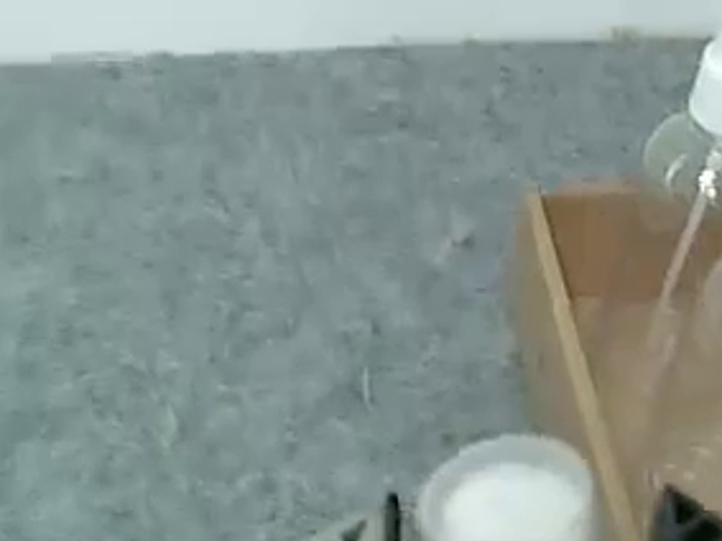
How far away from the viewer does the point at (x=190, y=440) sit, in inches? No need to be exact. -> Along the camera's viewing axis, the point at (x=190, y=440) is 16 in out.
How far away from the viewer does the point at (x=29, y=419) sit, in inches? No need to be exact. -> Along the camera's viewing axis, the point at (x=29, y=419) is 16 in out.
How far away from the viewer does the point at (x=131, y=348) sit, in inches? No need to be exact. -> Along the camera's viewing axis, the point at (x=131, y=348) is 17 in out.
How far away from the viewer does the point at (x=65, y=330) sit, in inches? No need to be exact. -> Along the camera's viewing axis, the point at (x=65, y=330) is 17 in out.
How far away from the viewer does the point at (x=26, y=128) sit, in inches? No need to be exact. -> Along the camera's viewing axis, the point at (x=26, y=128) is 19 in out.
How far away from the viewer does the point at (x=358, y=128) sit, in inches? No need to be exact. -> Along the camera's viewing axis, the point at (x=358, y=128) is 19 in out.
